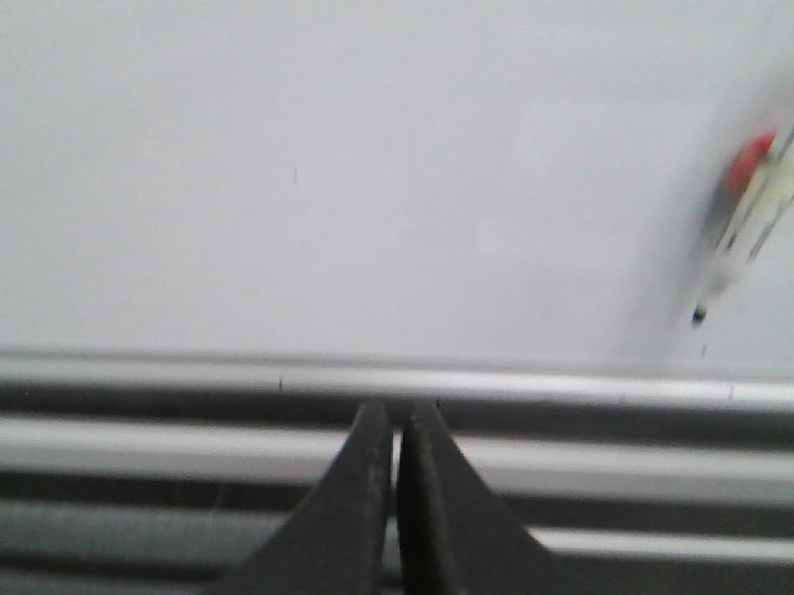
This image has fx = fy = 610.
Operator: With the gripper camera fixed, should the marker at column 759, row 179 be shifted right or left to centre it horizontally?
Robot: left
Operator: Which way along the image's horizontal axis does the whiteboard at column 453, row 182 need to go to meet the marker at column 759, row 179? Reply with left or right.
Robot: right
